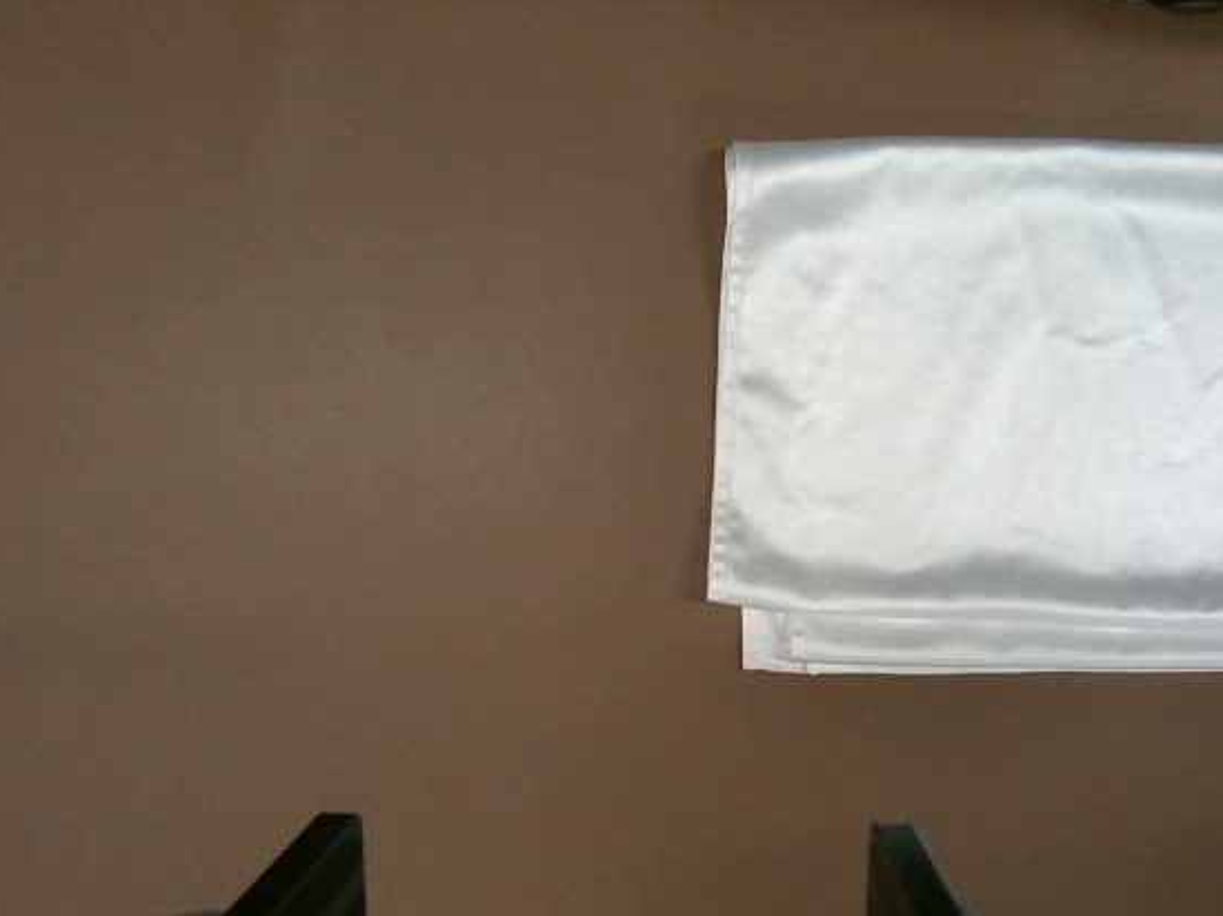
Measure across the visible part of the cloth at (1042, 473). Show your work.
Physical size ≈ 35.7 cm
Opposite edges: (1042, 141), (1042, 668)
Size in the image = 668 - 141 = 527 px
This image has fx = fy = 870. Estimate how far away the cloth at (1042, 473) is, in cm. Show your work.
Distance = focal length * physical size / size in the image = 870 * 35.7 / 527 = 58.9 cm
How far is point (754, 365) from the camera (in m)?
0.59
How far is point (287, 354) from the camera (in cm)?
59.0
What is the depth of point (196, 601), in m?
0.60
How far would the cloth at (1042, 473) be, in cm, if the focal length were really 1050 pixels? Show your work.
Distance = focal length * physical size / size in the image = 1050 * 35.7 / 527 = 71.1 cm
